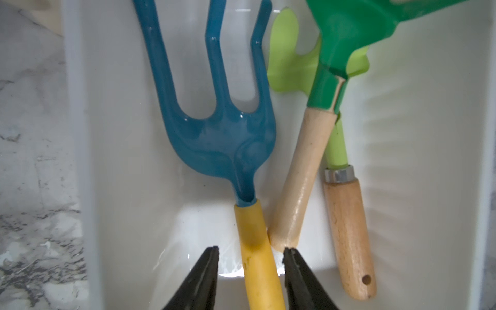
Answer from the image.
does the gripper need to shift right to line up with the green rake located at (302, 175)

Yes.

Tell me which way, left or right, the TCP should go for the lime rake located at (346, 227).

Right.

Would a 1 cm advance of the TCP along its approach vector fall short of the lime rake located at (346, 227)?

Yes.

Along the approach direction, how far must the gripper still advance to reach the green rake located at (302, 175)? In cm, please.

2.4 cm.

